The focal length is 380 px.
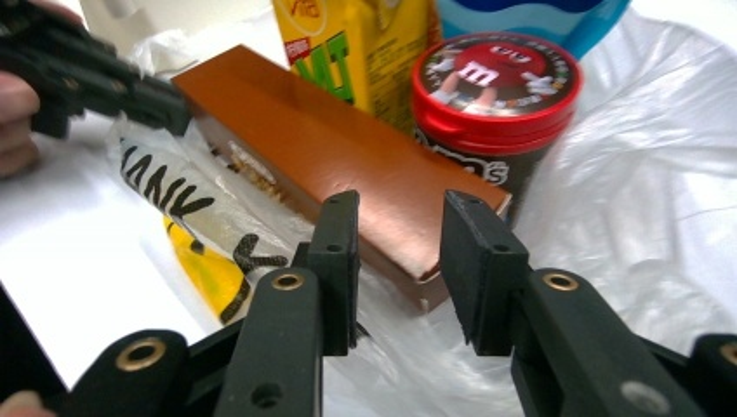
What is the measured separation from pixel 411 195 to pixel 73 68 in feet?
0.671

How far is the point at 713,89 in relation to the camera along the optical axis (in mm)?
241

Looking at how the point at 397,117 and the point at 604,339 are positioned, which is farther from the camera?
the point at 397,117

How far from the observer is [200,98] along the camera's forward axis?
0.630 feet

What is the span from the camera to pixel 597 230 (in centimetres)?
18.3

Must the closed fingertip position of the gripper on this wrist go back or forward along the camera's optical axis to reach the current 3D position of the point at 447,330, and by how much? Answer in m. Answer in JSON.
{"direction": "forward", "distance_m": 0.037}

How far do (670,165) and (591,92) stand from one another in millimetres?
72

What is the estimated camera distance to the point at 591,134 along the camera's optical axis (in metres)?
0.223

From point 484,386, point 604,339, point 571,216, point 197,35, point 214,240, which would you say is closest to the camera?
point 604,339

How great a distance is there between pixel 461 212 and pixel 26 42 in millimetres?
259

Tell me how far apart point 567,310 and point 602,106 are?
0.229 metres

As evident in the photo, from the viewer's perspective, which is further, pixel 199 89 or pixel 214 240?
pixel 199 89

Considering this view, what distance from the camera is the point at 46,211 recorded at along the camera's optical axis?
228mm

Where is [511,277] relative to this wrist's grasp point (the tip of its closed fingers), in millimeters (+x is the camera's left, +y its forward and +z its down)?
(-19, -40, 7)

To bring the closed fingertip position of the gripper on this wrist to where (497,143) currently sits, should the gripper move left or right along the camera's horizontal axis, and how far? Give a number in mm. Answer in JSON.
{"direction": "right", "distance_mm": 39}

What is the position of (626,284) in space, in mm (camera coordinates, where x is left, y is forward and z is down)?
(-114, 165, 33)

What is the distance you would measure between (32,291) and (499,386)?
0.744ft

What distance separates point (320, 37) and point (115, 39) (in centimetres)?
20.7

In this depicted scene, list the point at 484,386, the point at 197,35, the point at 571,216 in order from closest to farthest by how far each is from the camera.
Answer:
1. the point at 484,386
2. the point at 571,216
3. the point at 197,35

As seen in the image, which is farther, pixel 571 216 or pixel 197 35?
pixel 197 35

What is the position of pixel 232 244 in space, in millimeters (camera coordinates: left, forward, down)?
(58, 162, 15)

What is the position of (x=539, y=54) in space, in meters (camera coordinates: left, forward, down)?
(-0.069, 0.150, -0.061)

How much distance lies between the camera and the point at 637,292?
0.530ft

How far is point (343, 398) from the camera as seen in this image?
146mm

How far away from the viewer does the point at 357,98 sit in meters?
0.176

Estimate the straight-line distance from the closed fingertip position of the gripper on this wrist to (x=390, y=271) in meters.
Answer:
0.023

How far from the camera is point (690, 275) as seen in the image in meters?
0.164
